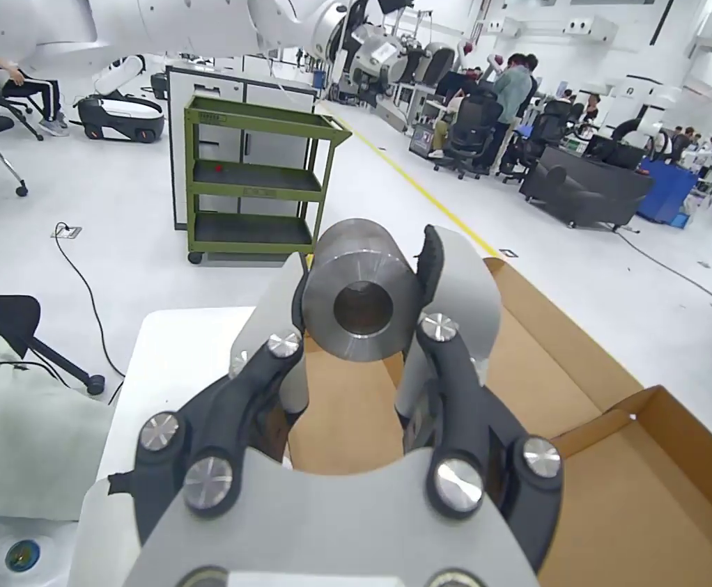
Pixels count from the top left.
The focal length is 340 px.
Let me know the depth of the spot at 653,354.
Relative to the camera, the spot at 653,354 sits at a depth of 1850 millimeters.

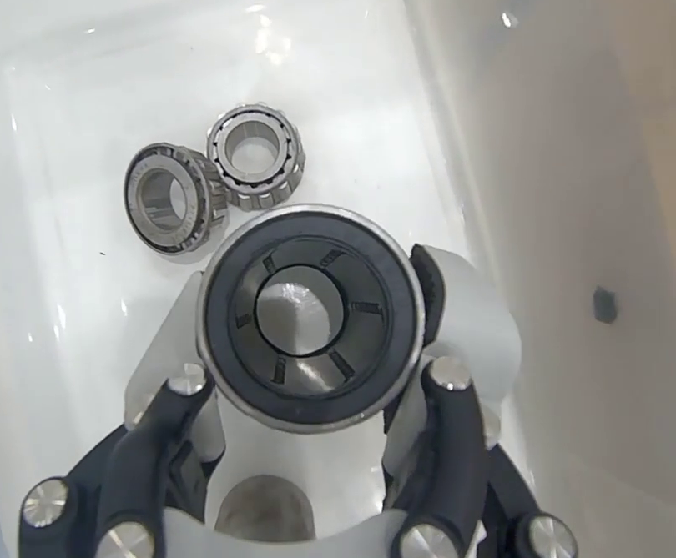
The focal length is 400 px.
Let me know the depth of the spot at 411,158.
Relative to the camera, the spot at 411,158 sits at a depth of 162 millimeters.

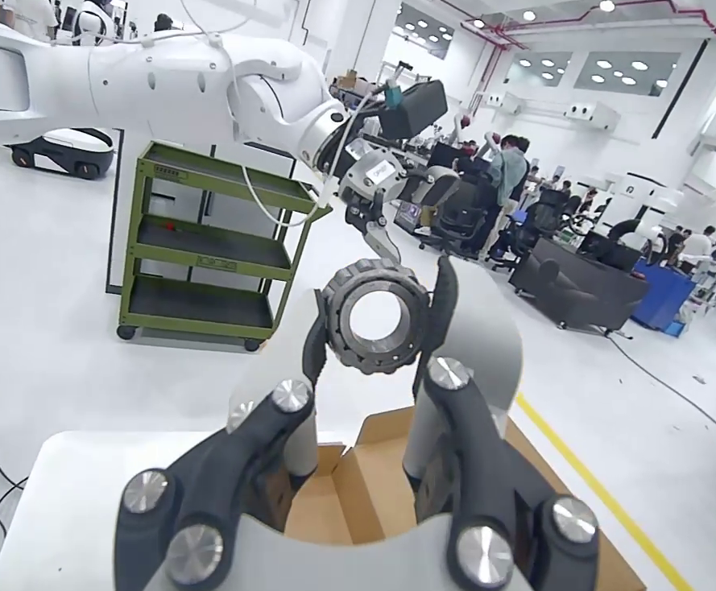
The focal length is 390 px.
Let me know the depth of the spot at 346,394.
Relative to the camera, the spot at 346,394 sits at a depth of 1715 millimeters.

